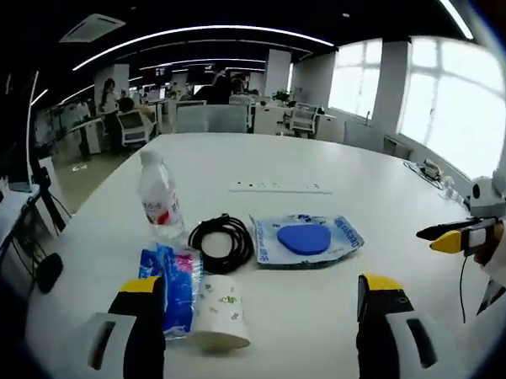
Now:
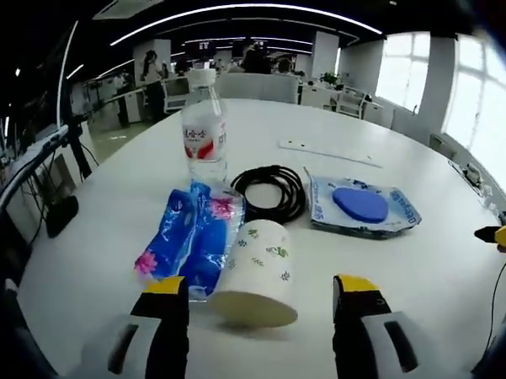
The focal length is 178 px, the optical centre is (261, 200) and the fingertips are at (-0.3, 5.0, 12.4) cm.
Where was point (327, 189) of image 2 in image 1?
[272, 230]
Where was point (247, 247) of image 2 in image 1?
[205, 299]
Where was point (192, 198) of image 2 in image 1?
[159, 260]
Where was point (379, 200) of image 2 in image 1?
[322, 230]
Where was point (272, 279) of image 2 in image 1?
[226, 320]
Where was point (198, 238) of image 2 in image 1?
[171, 290]
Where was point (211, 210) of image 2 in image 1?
[177, 266]
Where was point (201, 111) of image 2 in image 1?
[156, 188]
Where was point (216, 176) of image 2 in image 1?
[176, 234]
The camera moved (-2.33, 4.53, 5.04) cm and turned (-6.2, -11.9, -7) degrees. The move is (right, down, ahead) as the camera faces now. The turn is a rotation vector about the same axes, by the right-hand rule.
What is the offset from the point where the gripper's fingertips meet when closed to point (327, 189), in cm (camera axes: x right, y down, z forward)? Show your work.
Match in image 1: (272, 230)
Lens distortion: small
With the camera's turn undone = (272, 230) rotated by (6.2, 11.9, 7) degrees = (307, 215)
Disparity in y = 215 − 189 = 26 px
Pixels from centre = 215 − 200 = 15 px
Depth = (focal length × move down − pixels from centre × move ahead) ÷ disparity = (178 × 4.53 − 15 × 5.04) ÷ 26 = (806.34 − 75.6) ÷ 26 = 730.74 ÷ 26 = 28.1 cm
Right of the camera ≈ 11.1 cm
Down from the camera ≈ -1.9 cm
Offset = (right, down, depth) − fingertips = (11.1, -1.9, 28.1) − (-0.3, 5.0, 12.4) = (11.4, -6.9, 15.7) cm
Between the fingers? no
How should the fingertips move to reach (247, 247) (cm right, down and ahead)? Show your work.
Match in image 1: (205, 299)
Lens distortion: too large to triangulate
Estimated depth ≈ 13.0 cm
Right of the camera = (x − centre x) × depth ÷ focal length = (247 − 261) × 13.0 ÷ 178 = -1.0 cm
Down from the camera = (y − centre y) × depth ÷ focal length = (247 − 200) × 13.0 ÷ 178 = 3.4 cm
Offset = (right, down, depth) − fingertips = (-1.0, 3.4, 13.0) − (-0.3, 5.0, 12.4) = (-0.7, -1.6, 0.6) cm
Between the fingers? maybe
